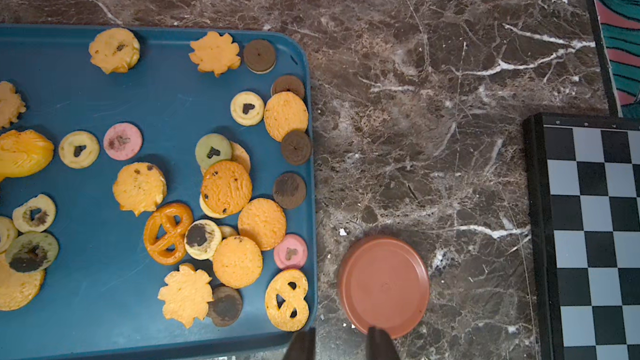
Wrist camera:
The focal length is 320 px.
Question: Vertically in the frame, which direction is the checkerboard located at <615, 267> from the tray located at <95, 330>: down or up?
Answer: up

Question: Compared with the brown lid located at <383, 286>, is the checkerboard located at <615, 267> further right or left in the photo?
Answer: right

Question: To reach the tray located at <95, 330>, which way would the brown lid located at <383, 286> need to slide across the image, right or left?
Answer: left

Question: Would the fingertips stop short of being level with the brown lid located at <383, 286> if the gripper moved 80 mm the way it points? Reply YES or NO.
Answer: YES

